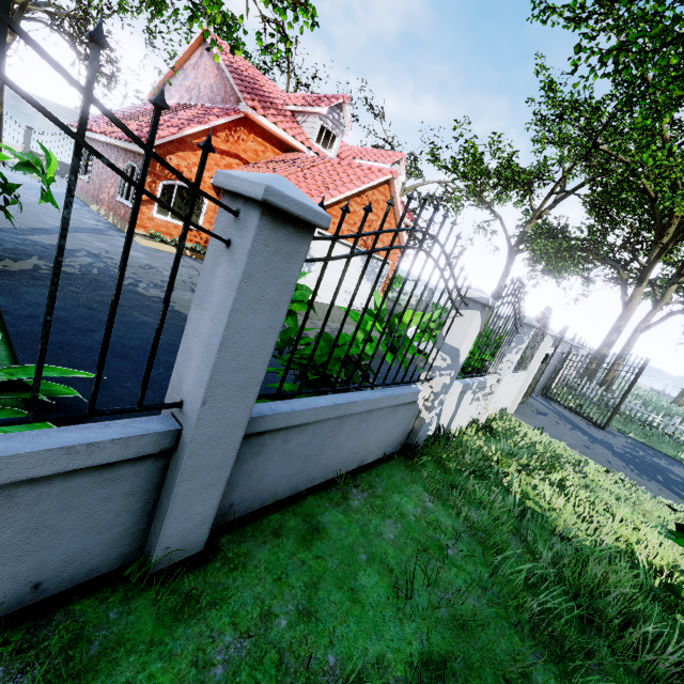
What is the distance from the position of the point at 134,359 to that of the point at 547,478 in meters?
6.68

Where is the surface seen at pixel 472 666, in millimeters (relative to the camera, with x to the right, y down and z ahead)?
(848, 2101, 2215)

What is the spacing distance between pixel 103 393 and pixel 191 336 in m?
2.84

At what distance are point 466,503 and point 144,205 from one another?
48.3 ft

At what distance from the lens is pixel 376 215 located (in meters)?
13.8

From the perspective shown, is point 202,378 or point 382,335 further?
point 382,335

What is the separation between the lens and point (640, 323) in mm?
22328

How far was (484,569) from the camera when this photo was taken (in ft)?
10.1

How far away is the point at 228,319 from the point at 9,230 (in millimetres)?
10348

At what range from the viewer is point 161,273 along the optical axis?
9.95 m

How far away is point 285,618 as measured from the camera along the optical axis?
2.06 metres

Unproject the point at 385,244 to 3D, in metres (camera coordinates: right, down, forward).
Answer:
(1.89, -4.28, 14.96)

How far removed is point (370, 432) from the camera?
12.1ft

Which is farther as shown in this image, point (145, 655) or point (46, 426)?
point (46, 426)

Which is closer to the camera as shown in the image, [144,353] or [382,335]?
[382,335]

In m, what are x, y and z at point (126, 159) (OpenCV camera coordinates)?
(-8.83, -7.47, 14.02)

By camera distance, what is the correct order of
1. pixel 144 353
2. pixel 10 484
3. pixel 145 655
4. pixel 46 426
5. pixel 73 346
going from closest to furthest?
1. pixel 10 484
2. pixel 145 655
3. pixel 46 426
4. pixel 73 346
5. pixel 144 353

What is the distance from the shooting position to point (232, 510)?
2.53m

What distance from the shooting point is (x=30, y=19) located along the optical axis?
16.9 m

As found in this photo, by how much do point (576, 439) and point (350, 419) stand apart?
9708 millimetres

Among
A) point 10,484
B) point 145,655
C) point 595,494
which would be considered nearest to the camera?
point 10,484

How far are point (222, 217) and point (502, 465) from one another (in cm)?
542

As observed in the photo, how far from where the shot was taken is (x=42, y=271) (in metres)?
6.57
